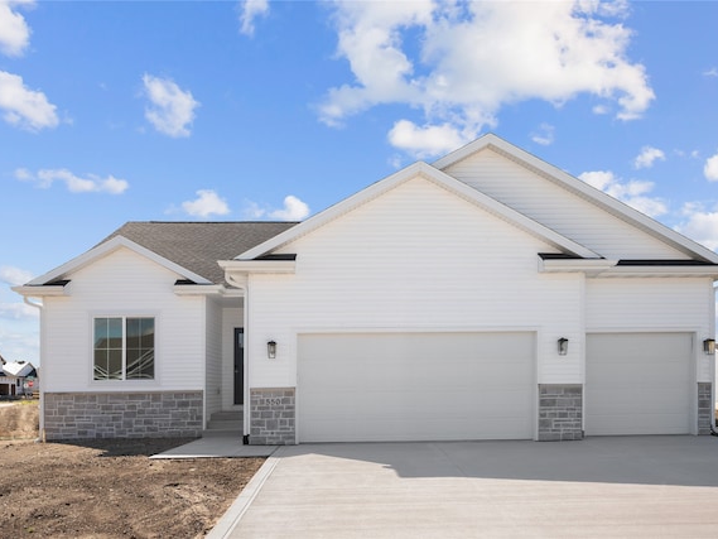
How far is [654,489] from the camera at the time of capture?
8.06 metres

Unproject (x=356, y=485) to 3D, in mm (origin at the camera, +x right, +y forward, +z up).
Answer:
(-32, 8465, -2904)

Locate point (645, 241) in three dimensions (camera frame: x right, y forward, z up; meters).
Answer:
(6.23, 13.50, 0.60)

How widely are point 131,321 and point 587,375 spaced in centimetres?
970

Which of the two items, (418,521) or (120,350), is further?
(120,350)

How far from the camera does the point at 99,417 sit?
13642 mm

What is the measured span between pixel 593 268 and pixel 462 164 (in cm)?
371

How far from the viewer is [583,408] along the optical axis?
1241 cm

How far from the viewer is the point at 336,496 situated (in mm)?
7890

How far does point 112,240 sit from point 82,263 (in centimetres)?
79

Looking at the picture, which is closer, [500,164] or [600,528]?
[600,528]

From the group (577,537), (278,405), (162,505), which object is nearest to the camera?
(577,537)

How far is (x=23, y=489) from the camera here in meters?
9.03

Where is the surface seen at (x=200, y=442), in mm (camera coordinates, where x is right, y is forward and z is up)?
(-3184, 12693, -3465)

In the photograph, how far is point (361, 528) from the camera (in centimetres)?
659

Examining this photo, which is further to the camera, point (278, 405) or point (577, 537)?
point (278, 405)

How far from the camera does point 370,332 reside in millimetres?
12100

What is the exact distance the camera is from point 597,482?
842 centimetres

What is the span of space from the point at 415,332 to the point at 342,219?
2.61 meters

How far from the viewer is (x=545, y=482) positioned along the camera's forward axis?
844cm

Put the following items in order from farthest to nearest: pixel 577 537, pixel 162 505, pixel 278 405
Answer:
pixel 278 405, pixel 162 505, pixel 577 537

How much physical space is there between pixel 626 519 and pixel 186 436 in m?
9.55

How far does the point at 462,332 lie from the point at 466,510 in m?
5.31
